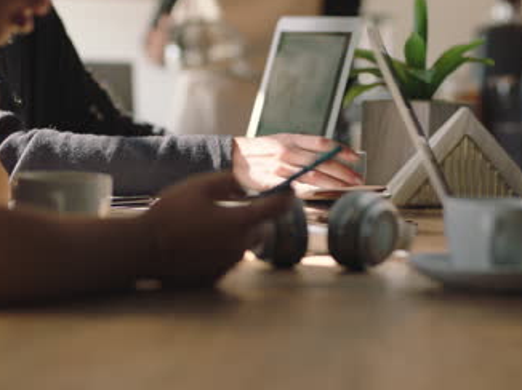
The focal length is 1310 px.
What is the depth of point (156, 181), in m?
1.730
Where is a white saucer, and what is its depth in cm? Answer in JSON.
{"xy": [495, 278], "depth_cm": 114.1}
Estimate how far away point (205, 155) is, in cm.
172.9
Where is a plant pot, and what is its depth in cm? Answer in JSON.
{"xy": [396, 136], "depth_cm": 187.8}
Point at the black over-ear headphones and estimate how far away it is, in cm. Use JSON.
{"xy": [346, 234], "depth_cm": 125.2}
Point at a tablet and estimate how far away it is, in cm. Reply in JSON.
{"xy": [305, 75], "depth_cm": 190.1}
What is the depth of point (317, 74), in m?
1.888
